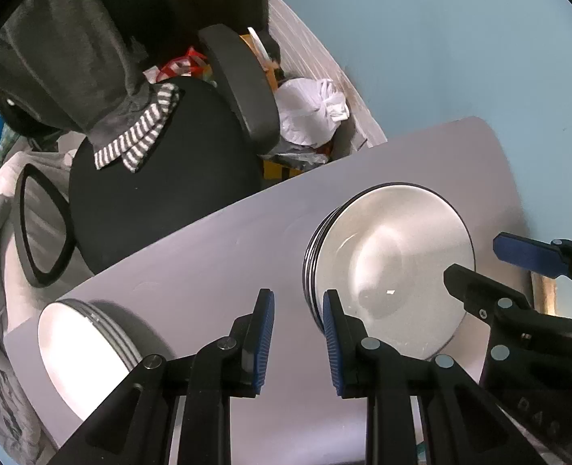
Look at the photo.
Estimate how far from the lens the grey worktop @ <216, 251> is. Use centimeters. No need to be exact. roughly 22 cm
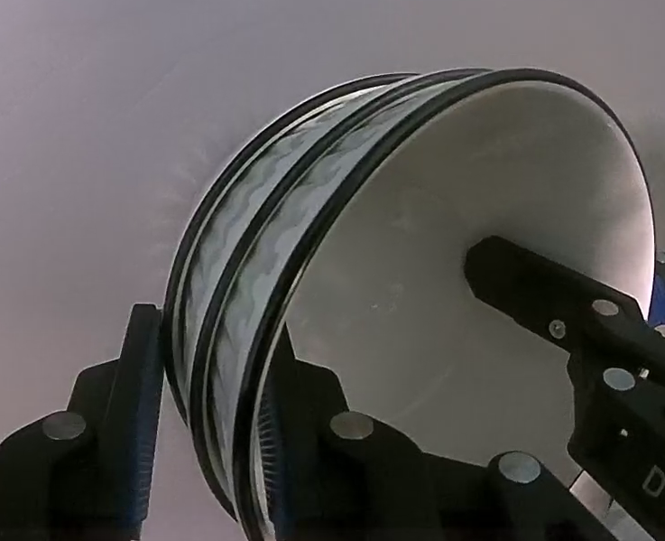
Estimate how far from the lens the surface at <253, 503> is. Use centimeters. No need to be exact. roughly 9 cm
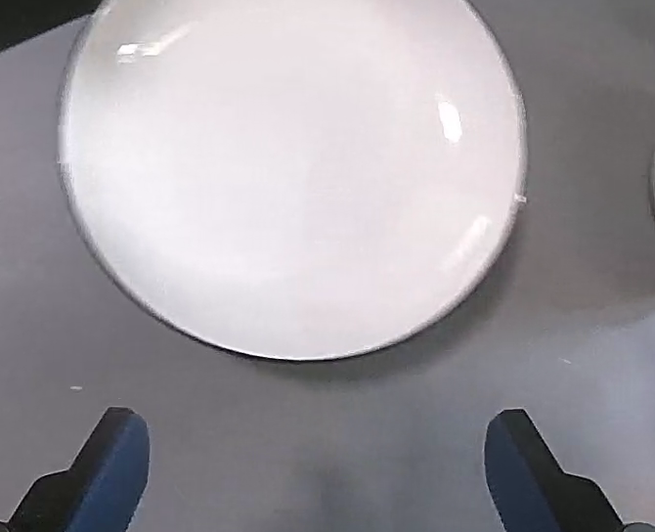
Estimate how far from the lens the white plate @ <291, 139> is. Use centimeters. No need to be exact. roughly 23 cm
